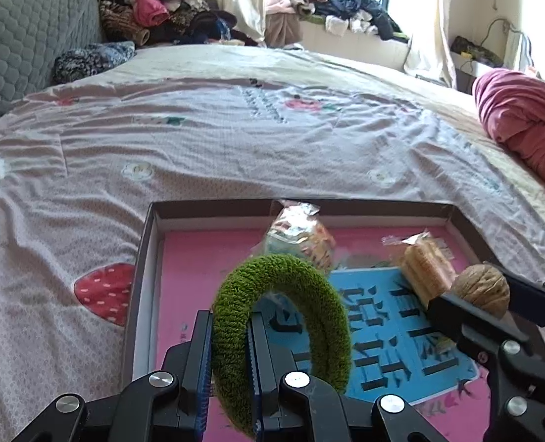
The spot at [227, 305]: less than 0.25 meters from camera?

Yes

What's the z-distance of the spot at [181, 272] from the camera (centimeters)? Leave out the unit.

21.3

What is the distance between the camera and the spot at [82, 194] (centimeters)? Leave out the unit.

26.2

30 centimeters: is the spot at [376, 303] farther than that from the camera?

No

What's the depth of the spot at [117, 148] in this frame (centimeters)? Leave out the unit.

32.5

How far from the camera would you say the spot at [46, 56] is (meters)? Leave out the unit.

0.652

